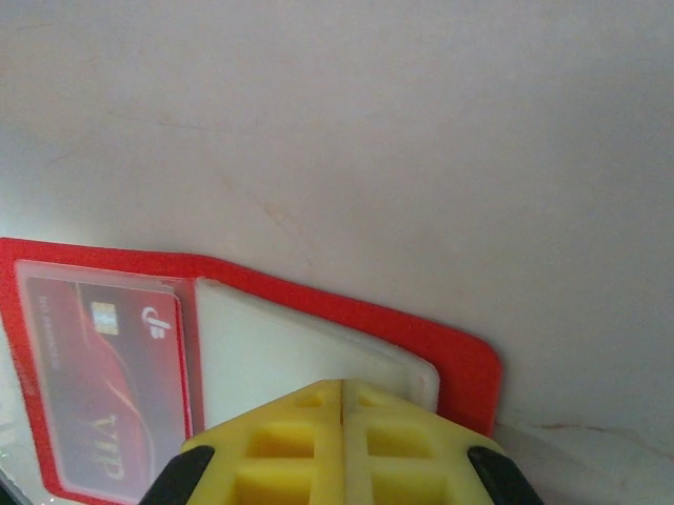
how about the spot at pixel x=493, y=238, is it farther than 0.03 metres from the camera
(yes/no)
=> Yes
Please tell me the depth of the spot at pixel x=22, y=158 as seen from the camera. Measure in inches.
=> About 6.8 inches from the camera.
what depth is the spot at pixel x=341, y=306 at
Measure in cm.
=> It's about 9.8 centimetres away.
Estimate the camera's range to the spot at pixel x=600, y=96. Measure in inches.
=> Its depth is about 2.5 inches.
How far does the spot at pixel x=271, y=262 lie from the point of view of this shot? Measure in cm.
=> 10.9 centimetres or so.
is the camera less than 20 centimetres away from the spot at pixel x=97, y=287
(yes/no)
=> Yes
